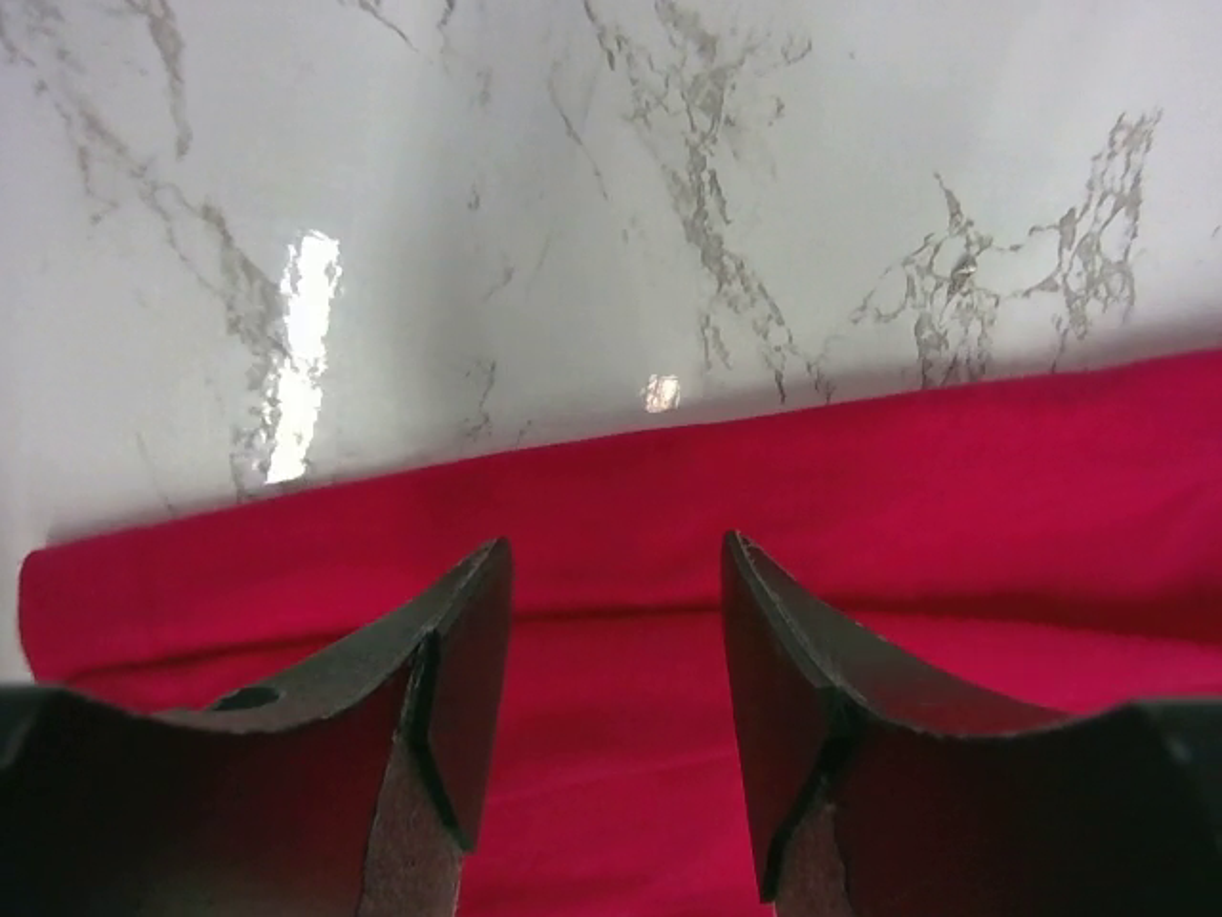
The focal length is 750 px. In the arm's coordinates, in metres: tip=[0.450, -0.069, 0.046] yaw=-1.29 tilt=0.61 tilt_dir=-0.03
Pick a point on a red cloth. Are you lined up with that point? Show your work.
Red cloth: pixel (1024, 530)
Where the gripper would land if lowered vertically: (592, 511)
Offset right in the picture ≈ 0.115 m
Offset up in the picture ≈ -0.015 m
Picture right, in the arm's axes = (cos(yaw), sin(yaw)) = (cos(-1.29), sin(-1.29)) = (0.277, -0.961)
Picture up, in the arm's axes = (-sin(yaw), cos(yaw)) = (0.961, 0.277)
Move = offset right * picture right + offset up * picture up = 0.115 * (0.277, -0.961) + (-0.015) * (0.961, 0.277) = (0.017, -0.115) m
Target = tip + move = (0.450, -0.069) + (0.017, -0.115) = (0.467, -0.184) m
Length of the move = sqrt(0.017^2 + (-0.115)^2) = 0.116 m
Lined up (within 0.02 m)? 0.116 >= 0.02, so no
